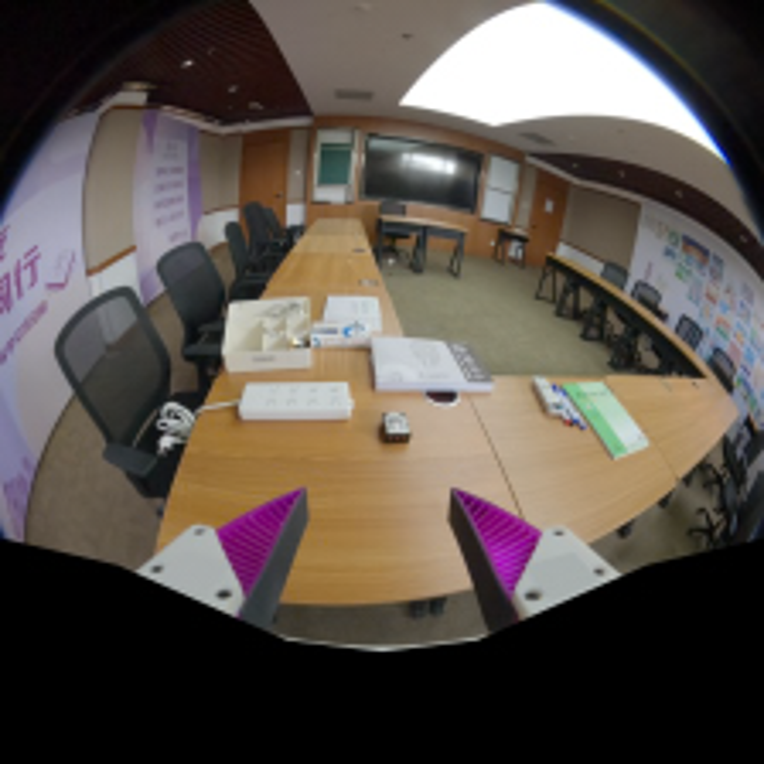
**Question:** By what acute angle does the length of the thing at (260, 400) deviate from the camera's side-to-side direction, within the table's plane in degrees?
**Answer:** 7

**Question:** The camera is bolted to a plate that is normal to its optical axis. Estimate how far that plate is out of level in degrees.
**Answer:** 53

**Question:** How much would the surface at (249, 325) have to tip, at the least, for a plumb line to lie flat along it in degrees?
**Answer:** 40

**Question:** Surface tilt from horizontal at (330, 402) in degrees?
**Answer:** 5

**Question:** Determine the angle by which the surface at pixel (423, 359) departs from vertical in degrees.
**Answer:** 89

